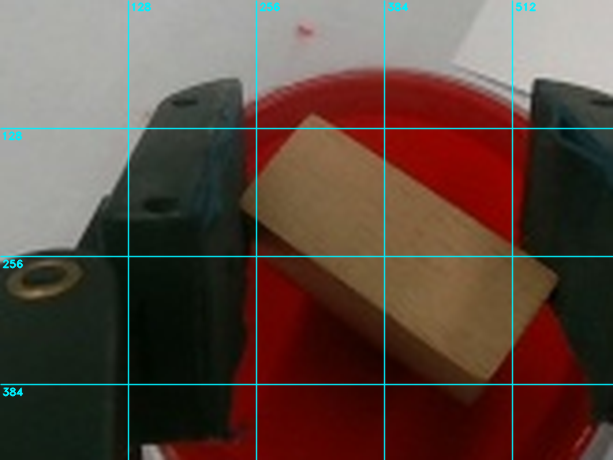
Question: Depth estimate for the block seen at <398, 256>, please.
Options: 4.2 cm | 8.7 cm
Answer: 8.7 cm

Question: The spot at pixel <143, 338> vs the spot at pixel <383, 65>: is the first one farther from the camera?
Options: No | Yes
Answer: No

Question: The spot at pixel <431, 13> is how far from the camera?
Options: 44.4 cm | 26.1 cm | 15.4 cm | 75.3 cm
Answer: 15.4 cm

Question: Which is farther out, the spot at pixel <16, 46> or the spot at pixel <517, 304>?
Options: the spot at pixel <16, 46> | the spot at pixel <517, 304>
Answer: the spot at pixel <16, 46>

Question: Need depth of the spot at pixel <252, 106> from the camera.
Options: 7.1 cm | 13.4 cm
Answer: 13.4 cm

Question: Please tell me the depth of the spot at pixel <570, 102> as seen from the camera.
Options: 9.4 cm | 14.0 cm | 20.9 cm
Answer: 9.4 cm

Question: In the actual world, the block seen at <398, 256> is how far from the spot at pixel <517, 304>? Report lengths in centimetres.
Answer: 1.4 cm

